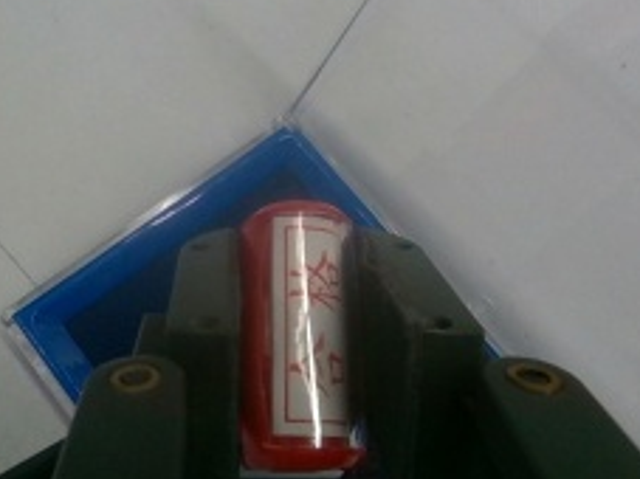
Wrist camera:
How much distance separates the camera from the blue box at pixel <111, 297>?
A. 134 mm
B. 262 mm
A. 134 mm
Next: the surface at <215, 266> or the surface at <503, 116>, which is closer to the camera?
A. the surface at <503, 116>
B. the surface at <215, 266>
B. the surface at <215, 266>
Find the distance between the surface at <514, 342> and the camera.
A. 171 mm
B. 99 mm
A. 171 mm
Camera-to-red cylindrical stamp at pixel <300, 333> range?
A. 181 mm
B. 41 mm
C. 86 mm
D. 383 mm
C. 86 mm
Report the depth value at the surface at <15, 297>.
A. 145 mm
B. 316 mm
A. 145 mm
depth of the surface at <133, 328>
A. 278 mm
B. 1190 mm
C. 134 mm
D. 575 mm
C. 134 mm
